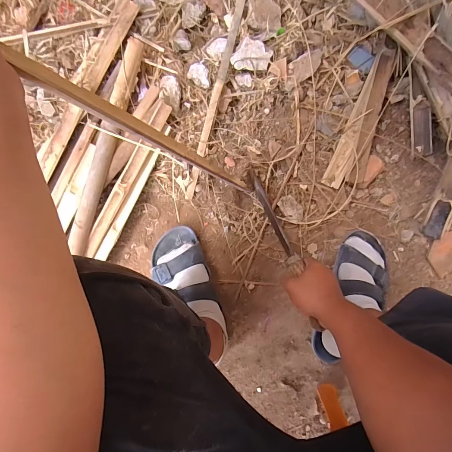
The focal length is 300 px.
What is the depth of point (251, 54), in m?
0.579
